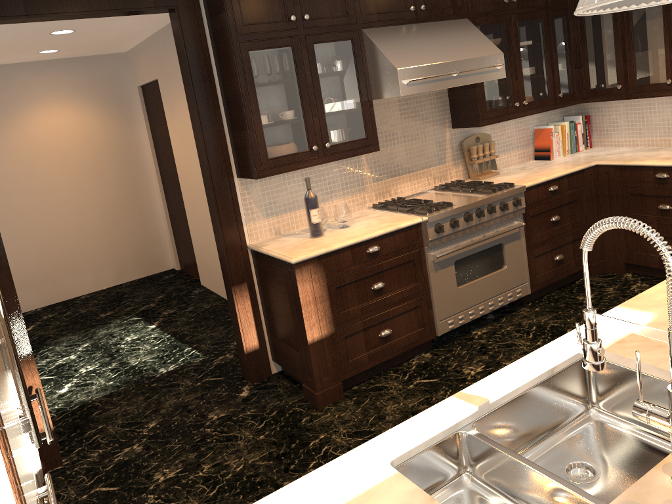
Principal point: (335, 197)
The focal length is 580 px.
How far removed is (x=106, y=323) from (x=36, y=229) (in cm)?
157

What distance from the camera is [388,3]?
3.81 meters

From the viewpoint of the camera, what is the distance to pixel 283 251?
3.37 metres

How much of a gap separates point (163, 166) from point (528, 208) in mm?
4111

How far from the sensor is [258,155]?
3.38 m

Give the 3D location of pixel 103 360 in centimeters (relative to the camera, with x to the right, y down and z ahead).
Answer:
(-183, 129, 457)

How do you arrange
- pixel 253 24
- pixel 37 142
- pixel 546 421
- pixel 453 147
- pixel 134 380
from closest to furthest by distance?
pixel 546 421 < pixel 253 24 < pixel 134 380 < pixel 453 147 < pixel 37 142

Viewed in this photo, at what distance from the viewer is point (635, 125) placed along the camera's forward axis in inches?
191

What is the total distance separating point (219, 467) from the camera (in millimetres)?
2947

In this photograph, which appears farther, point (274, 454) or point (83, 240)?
point (83, 240)

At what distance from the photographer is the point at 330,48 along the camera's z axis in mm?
3597

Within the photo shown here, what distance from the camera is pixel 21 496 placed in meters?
1.26

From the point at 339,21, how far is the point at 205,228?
2.74 meters

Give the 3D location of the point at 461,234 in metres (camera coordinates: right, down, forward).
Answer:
(0.82, 0.24, 3.80)

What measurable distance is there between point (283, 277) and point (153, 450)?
1176mm

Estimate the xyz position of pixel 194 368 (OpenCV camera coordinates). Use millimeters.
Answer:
(-1013, 1227, 4151)

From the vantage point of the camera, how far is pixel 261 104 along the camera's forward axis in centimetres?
338

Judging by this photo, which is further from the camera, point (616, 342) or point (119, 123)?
point (119, 123)

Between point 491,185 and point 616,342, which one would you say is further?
point 491,185

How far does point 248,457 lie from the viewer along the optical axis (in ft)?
9.83

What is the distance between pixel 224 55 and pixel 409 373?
222 cm

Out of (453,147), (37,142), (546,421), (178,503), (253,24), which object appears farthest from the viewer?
(37,142)

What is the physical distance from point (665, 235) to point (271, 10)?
3.22 metres
